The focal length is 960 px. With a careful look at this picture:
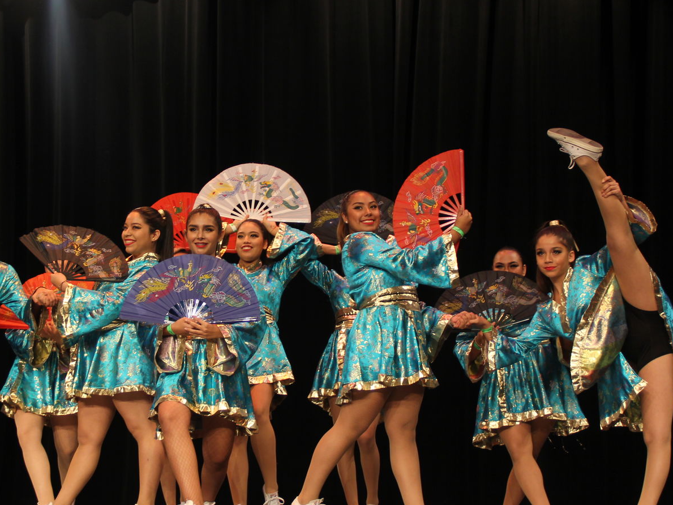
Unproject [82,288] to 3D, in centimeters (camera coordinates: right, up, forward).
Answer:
(-119, -17, 443)

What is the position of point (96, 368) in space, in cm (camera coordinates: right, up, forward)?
(-111, -54, 440)

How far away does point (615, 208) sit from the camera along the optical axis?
3.87 m

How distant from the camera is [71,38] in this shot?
21.5ft

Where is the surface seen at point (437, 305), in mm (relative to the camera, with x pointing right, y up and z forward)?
(491, -260, 4776)

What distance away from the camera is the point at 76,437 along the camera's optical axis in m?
4.91

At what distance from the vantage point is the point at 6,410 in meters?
4.73

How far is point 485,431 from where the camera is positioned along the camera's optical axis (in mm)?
4555

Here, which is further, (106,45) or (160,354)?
(106,45)

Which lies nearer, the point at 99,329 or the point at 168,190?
the point at 99,329

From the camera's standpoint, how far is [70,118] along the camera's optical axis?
6.43 meters

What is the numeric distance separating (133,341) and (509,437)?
5.85 feet

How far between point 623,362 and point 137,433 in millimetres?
2151

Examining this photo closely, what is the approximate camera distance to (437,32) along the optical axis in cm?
605

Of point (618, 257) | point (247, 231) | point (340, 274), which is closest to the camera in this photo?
point (618, 257)

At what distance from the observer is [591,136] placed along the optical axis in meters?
5.76

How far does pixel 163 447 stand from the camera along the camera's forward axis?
438cm

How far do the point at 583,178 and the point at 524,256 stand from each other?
567 mm

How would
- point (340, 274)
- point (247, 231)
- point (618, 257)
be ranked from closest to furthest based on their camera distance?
1. point (618, 257)
2. point (247, 231)
3. point (340, 274)

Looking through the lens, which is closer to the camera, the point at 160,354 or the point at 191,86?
the point at 160,354

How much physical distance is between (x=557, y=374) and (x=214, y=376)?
1644 mm

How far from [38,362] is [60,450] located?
20.6 inches

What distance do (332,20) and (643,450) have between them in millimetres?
3198
